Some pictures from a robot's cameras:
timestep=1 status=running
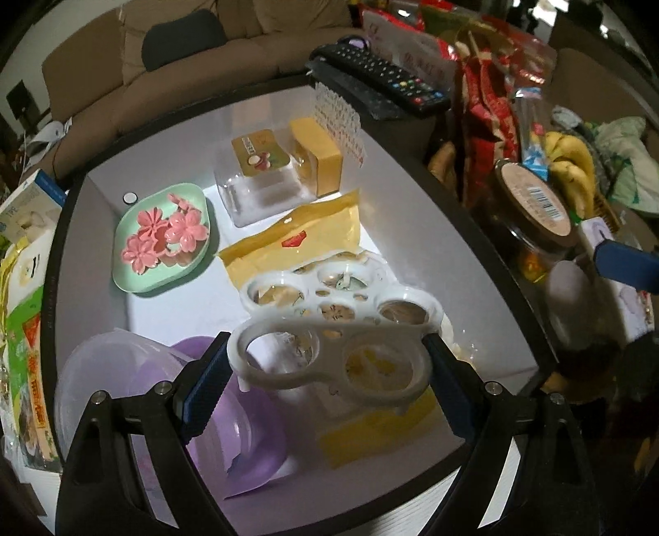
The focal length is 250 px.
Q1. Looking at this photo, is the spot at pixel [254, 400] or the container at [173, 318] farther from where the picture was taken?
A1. Between the spot at pixel [254, 400] and the container at [173, 318], the more distant from the lens is the container at [173, 318].

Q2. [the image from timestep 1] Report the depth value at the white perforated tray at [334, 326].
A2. From the lens, the white perforated tray at [334, 326] is about 4.5 in away.

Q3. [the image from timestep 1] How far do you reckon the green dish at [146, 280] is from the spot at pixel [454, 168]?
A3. The distance from the green dish at [146, 280] to the spot at pixel [454, 168] is 13.9 in.

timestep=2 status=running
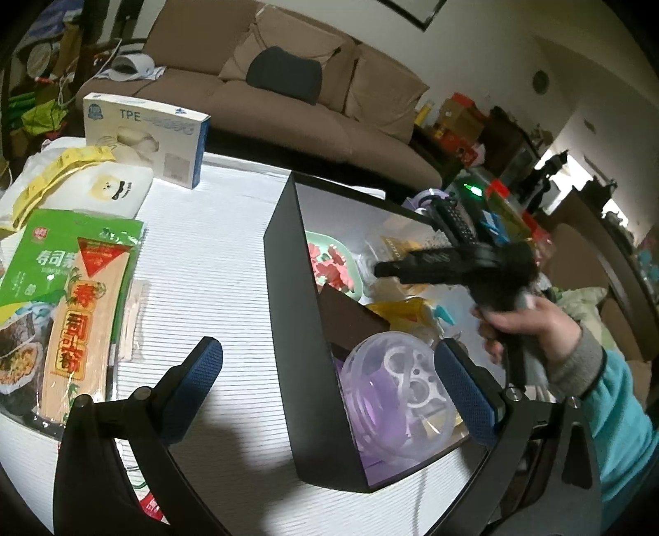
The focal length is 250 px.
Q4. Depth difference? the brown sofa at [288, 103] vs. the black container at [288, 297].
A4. The range offset of the brown sofa at [288, 103] beyond the black container at [288, 297] is 28.4 in.

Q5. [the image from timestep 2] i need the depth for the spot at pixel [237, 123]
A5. The z-distance from the camera to the spot at pixel [237, 123] is 30.7 in.

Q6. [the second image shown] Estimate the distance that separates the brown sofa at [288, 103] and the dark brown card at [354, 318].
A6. A straight line from the brown sofa at [288, 103] to the dark brown card at [354, 318] would be 41.4 in long.

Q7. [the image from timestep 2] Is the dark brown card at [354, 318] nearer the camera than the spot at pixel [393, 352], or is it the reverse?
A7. For the dark brown card at [354, 318] versus the spot at pixel [393, 352], closer to the camera is the spot at pixel [393, 352].

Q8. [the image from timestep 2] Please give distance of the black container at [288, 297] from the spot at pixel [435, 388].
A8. The black container at [288, 297] and the spot at pixel [435, 388] are 6.4 in apart.

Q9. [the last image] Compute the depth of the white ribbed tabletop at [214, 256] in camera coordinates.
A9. Looking through the camera, the white ribbed tabletop at [214, 256] is about 12.3 in away.

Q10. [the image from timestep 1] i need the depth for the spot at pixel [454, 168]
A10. The camera sees the spot at pixel [454, 168] at a depth of 9.8 in.

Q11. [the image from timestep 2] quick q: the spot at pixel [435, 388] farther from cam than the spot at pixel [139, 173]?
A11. no

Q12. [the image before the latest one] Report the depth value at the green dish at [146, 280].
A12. The green dish at [146, 280] has a depth from the camera of 8.3 in.

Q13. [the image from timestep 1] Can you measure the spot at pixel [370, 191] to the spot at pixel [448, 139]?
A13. The spot at pixel [370, 191] and the spot at pixel [448, 139] are 5.1 in apart.

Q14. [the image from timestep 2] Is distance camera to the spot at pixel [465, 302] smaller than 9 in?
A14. no

